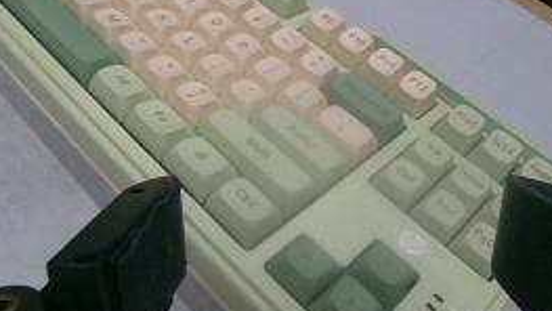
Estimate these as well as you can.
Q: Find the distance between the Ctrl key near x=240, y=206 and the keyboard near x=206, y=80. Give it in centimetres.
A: 6.7
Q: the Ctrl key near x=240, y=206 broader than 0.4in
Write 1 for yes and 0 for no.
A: 1
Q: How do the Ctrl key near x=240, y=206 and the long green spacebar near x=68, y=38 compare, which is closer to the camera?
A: Ctrl key
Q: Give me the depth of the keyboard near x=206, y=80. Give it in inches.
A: 7.5
